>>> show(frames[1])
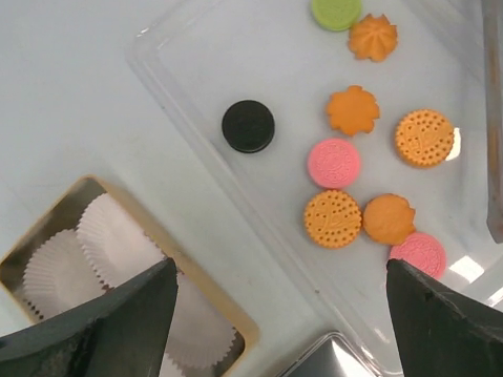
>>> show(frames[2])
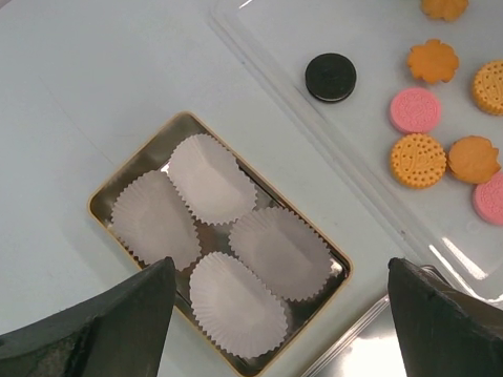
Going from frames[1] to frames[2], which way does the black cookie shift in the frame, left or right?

right

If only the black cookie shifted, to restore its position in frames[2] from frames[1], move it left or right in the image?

right

